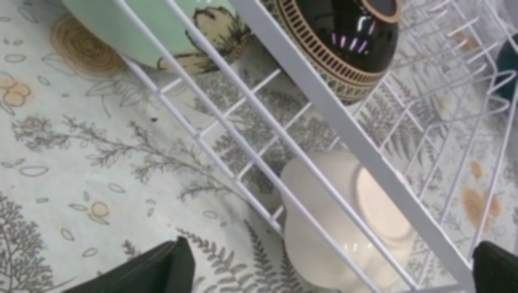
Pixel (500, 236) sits 46.3 cm from the camera.
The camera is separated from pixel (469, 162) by 49.2 cm.
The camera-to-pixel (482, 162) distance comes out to 50.9 cm.
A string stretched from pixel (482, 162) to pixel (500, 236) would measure 8.8 cm.
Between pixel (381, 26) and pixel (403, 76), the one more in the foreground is pixel (381, 26).
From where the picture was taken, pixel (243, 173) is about 27.2 cm away.
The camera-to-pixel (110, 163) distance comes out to 25.5 cm.
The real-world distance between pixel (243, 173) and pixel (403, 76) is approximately 27.1 cm.
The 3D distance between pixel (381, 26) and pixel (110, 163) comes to 18.3 cm.
